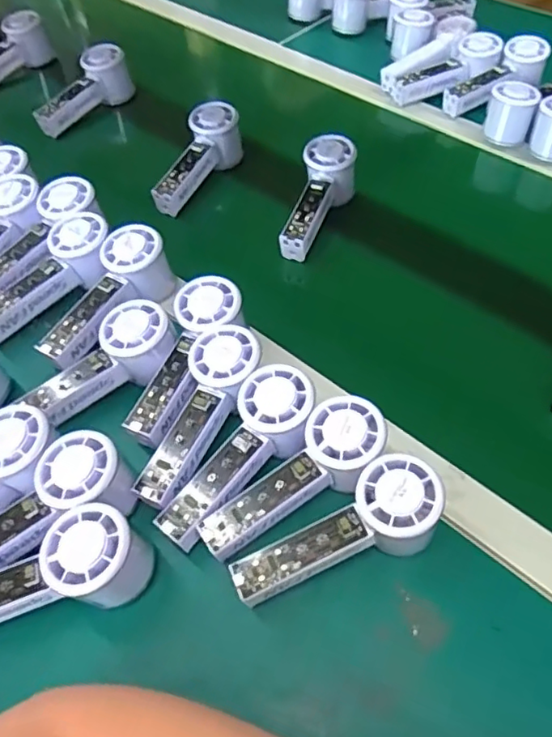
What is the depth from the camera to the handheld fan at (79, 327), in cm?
53.5
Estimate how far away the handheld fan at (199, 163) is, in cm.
68.8
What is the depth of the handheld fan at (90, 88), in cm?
78.1
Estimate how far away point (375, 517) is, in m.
0.38
